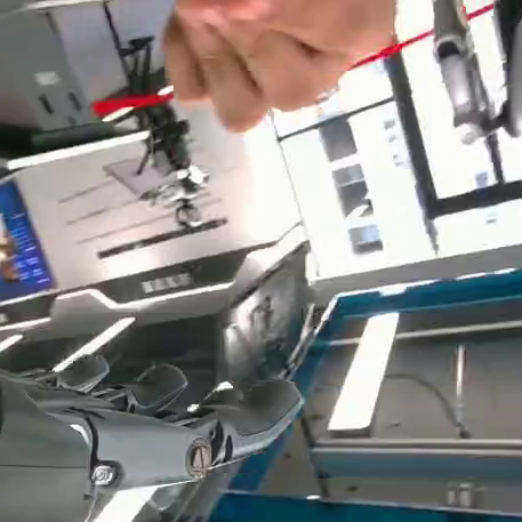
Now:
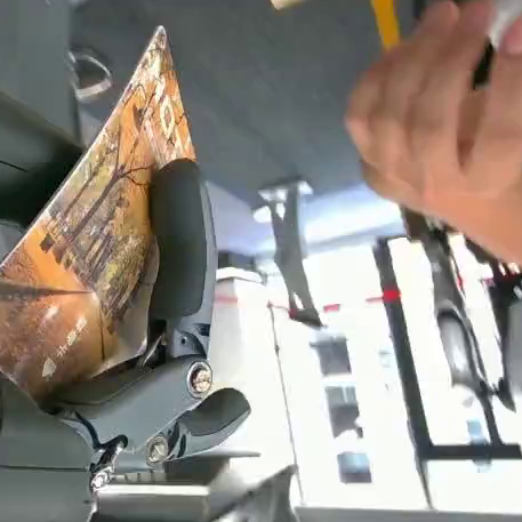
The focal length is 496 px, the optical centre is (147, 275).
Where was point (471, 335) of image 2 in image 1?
[473, 66]
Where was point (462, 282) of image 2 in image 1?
[464, 9]
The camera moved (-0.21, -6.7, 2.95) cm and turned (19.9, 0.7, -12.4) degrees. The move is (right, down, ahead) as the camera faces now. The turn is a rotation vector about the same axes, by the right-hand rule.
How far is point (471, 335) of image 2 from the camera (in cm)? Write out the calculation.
Match in image 1: (473, 66)
Lens distortion: too large to triangulate
Estimated depth ~ 171.3 cm
